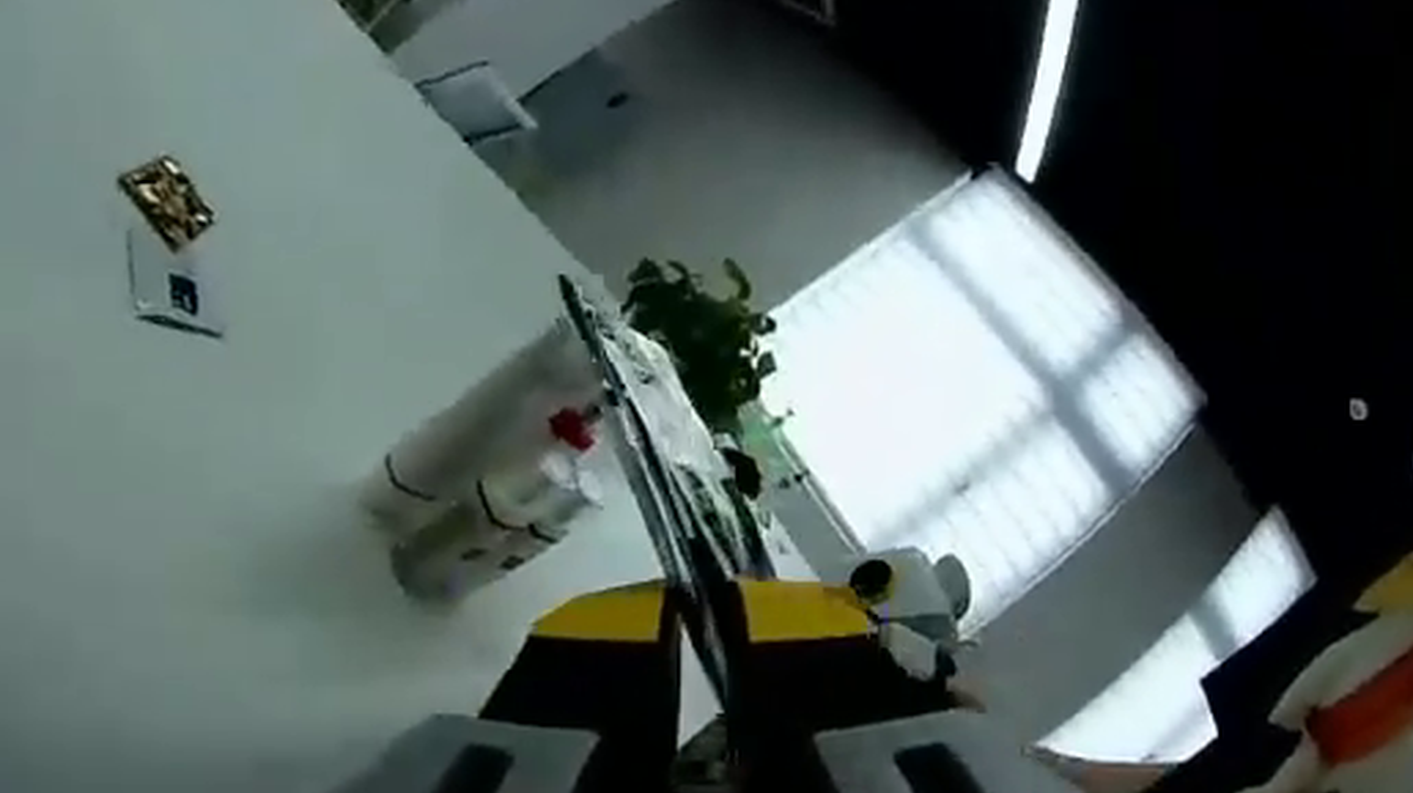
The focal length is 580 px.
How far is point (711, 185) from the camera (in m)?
3.16
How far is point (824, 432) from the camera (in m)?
2.58
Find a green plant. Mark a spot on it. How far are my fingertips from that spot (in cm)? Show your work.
Where the fingertips would meet: at (693, 542), depth ~ 12.4 cm
Green plant: at (706, 330), depth ~ 113.1 cm
Forward = object depth - fingertip depth = 113.1 - 12.4 = 100.7 cm
Right of the fingertips ~ 0.5 cm
Down from the fingertips ~ -2.6 cm
Distance = sqrt(forward**2 + right**2 + down**2) = sqrt(100.7**2 + 0.5**2 + (-2.6)**2) = 100.7 cm
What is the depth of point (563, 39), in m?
2.88
